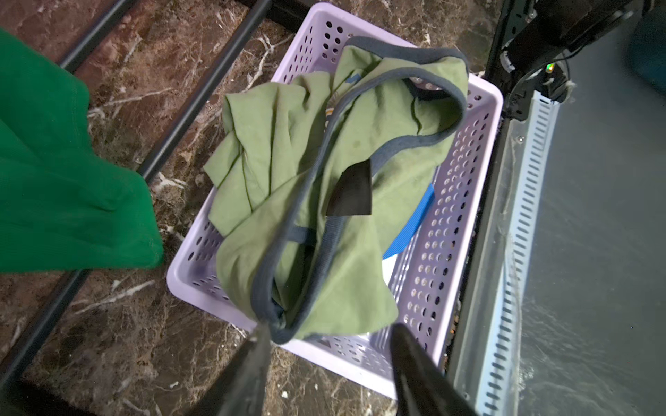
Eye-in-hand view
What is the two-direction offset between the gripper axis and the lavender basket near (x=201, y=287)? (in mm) left: 114 mm, then down: 73 mm
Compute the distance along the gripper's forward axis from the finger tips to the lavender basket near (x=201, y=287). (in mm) 94 mm
